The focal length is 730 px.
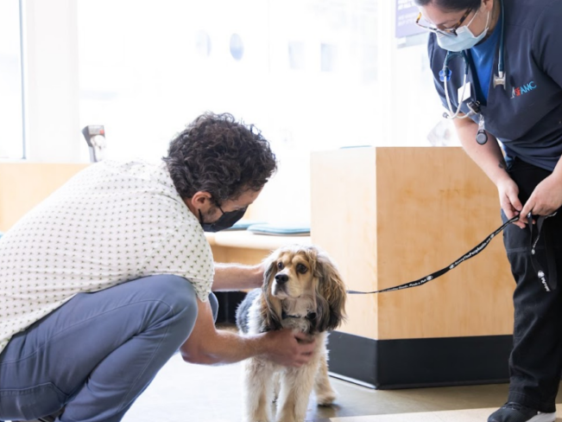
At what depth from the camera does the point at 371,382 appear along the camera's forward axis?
2.97 m

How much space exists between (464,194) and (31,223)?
1828 mm

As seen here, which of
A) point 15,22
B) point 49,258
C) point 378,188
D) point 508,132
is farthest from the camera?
point 15,22

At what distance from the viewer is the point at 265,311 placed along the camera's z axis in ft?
7.75

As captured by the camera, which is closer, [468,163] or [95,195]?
[95,195]

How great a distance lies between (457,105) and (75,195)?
1.18 meters

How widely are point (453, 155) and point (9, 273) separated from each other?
73.7 inches

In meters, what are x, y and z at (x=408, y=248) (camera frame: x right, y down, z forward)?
(0.52, 0.15, 2.95)

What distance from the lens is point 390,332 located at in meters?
2.95

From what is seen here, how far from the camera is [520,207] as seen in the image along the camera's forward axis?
225 centimetres

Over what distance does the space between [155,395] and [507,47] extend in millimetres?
1837

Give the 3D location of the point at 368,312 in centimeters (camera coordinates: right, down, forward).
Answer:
(36, 42, 299)

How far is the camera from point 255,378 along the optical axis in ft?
7.85

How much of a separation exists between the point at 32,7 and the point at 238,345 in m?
3.63

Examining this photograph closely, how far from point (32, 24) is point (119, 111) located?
79 centimetres

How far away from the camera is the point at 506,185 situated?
7.45ft

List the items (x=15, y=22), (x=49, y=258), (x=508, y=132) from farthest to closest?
1. (x=15, y=22)
2. (x=508, y=132)
3. (x=49, y=258)

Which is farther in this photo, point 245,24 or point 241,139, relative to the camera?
point 245,24

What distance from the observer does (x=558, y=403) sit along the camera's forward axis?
266 cm

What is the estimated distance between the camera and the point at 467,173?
9.73 ft

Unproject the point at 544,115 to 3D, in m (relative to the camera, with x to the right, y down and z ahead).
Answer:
(0.76, -0.28, 2.07)

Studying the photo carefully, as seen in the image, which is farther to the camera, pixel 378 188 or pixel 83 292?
pixel 378 188

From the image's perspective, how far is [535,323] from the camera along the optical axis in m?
2.32
